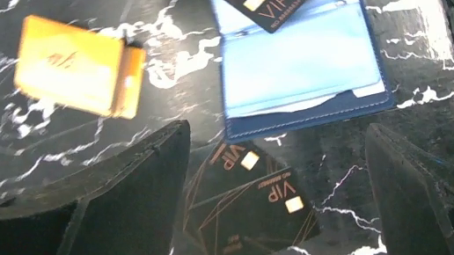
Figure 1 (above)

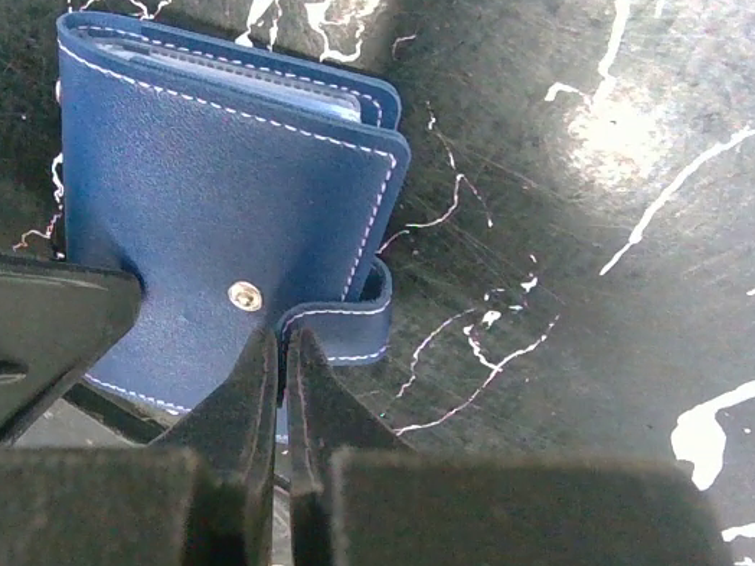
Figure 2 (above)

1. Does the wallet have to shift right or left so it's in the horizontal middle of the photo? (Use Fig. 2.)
right
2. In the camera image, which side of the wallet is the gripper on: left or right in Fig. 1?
left
